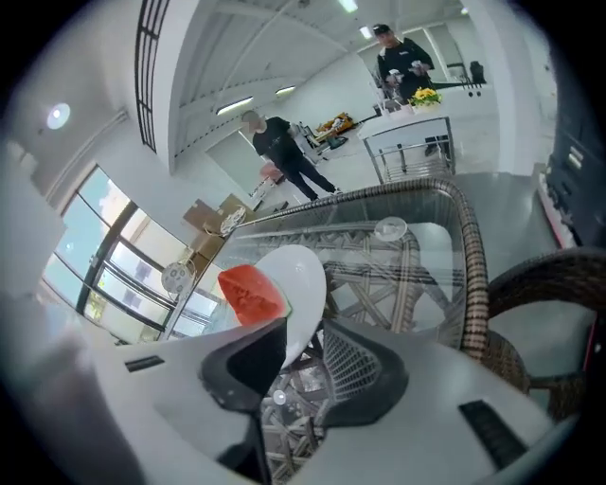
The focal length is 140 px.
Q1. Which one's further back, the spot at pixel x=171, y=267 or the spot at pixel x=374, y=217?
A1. The spot at pixel x=171, y=267

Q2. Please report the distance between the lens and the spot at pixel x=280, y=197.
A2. 11.3 ft

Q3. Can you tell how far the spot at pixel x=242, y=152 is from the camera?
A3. 12.7 ft

